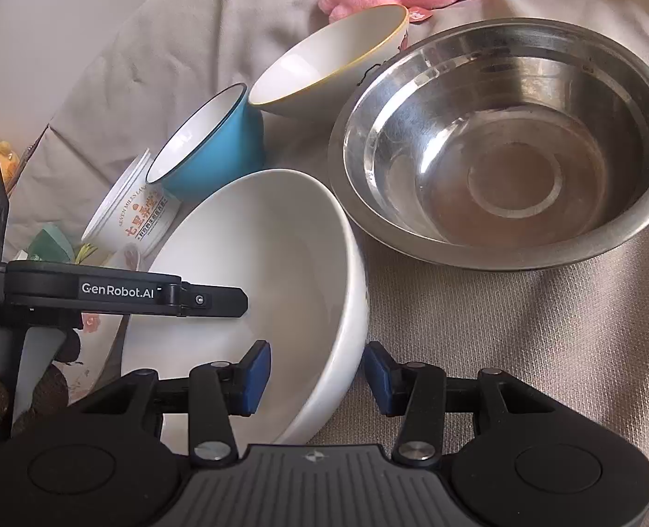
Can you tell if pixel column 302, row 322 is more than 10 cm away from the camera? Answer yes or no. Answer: Yes.
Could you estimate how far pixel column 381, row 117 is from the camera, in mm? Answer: That's 193 mm.
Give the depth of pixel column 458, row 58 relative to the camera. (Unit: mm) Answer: It's 176 mm away.
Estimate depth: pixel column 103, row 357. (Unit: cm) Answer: Its depth is about 31.9 cm.
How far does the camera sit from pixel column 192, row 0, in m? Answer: 0.410 m.
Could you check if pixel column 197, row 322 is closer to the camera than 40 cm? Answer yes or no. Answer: Yes.
